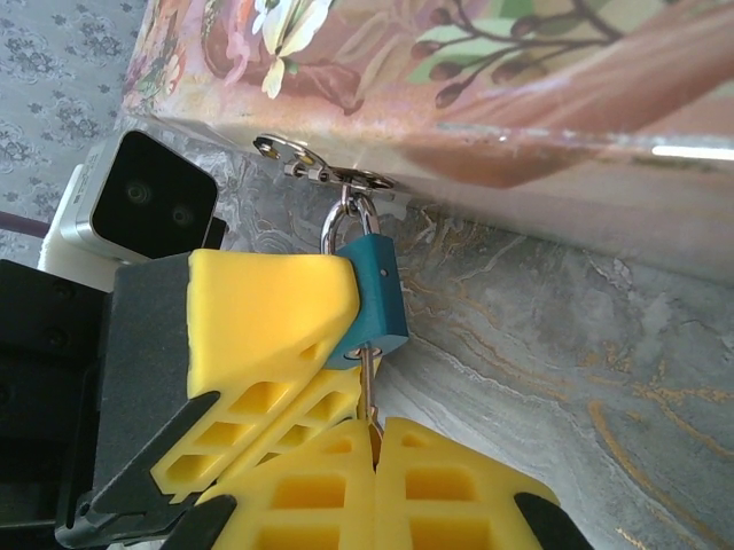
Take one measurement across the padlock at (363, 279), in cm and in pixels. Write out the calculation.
Real size ≈ 3.8 cm
Endpoints: (360, 194), (366, 348)
Size in the image = √((366 - 360)² + (348 - 194)²) = 154 px
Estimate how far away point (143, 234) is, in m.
0.154
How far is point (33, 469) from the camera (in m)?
0.110
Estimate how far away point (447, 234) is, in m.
0.159
